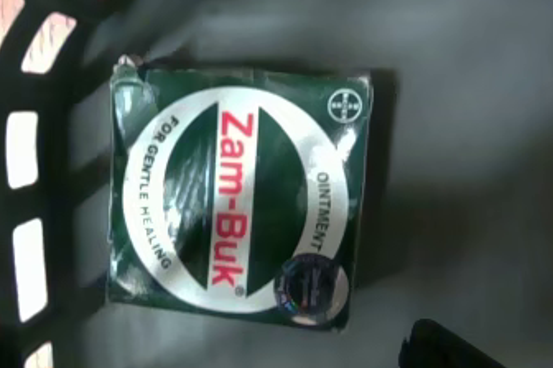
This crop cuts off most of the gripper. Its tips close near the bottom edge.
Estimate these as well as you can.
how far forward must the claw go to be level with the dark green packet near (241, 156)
Approx. 44 mm.
